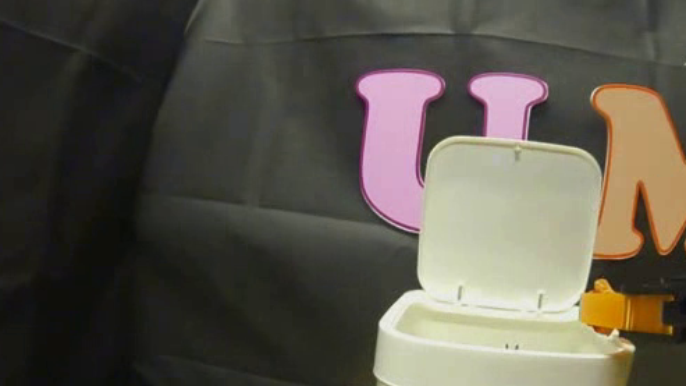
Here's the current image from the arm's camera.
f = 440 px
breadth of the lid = 191 millimeters.
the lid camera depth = 450 millimeters.
